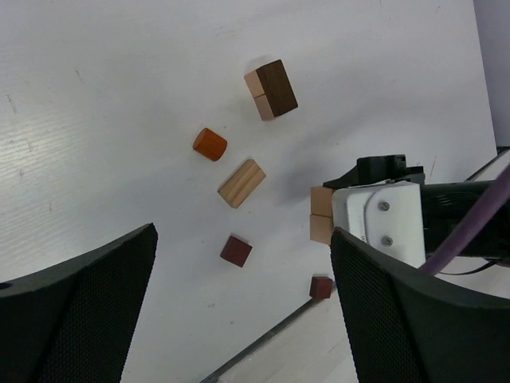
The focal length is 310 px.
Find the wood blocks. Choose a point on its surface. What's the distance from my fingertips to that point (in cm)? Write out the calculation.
Where the fingertips would meet: pixel (241, 230), depth ≈ 14.9 cm
Wood blocks: pixel (241, 182), depth ≈ 38.7 cm
Ahead = object depth - fingertip depth = 38.7 - 14.9 = 23.8 cm
Right of the fingertips ≈ -0.9 cm
Down from the fingertips ≈ -3.1 cm
Straight-line distance = √(ahead² + right² + down²) = √(23.8² + (-0.9)² + (-3.1)²) = 24.0 cm
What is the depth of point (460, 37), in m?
0.60
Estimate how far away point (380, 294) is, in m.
0.09
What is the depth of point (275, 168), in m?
0.42
